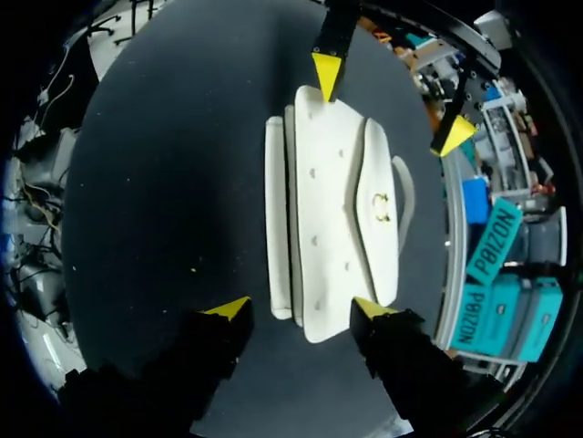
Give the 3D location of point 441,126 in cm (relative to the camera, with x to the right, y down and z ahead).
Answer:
(10.3, -7.4, 10.0)

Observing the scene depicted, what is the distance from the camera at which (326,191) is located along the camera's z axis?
0.14m

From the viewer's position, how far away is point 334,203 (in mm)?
139

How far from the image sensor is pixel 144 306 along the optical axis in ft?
0.36

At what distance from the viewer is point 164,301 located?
0.392 feet

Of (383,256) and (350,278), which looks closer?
(350,278)

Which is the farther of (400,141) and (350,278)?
(400,141)

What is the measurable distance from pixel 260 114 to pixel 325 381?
1.086ft

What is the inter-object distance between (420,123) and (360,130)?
1.195 feet

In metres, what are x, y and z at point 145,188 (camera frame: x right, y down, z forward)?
(-0.126, -0.031, 0.116)

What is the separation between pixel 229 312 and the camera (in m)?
0.08

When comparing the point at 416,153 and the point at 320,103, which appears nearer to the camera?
the point at 320,103

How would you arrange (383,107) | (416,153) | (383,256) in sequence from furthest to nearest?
1. (416,153)
2. (383,107)
3. (383,256)

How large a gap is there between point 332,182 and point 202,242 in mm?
111

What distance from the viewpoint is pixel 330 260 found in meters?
0.13

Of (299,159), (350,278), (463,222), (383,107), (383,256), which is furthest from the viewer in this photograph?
(463,222)

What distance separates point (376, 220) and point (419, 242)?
0.716 ft

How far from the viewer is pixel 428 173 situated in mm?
357

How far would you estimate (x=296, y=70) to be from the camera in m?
0.19

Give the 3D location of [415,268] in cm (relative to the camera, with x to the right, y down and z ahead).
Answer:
(21.0, 7.7, 30.5)

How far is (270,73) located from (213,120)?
0.10 metres

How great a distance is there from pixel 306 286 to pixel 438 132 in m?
0.15

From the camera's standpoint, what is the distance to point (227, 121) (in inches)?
6.00
